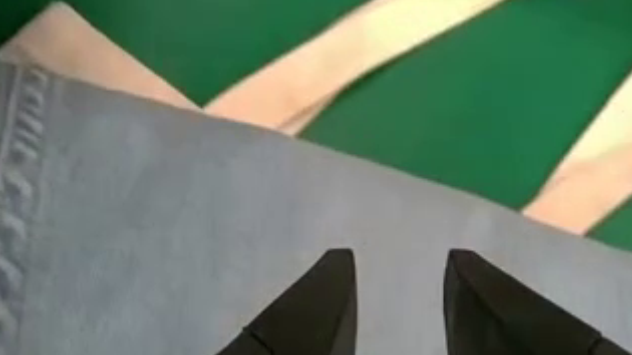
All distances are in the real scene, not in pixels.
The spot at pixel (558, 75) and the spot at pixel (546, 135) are 3.5 centimetres apart.
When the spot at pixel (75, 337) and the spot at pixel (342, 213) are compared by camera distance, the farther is the spot at pixel (342, 213).
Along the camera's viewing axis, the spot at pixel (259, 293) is 20.0 centimetres out.
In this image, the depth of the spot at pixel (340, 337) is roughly 7.8 centimetres.
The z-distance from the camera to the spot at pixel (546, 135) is 31.0 centimetres.
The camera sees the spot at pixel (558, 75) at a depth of 32.2 centimetres.
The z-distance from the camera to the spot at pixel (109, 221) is 18.9 centimetres.
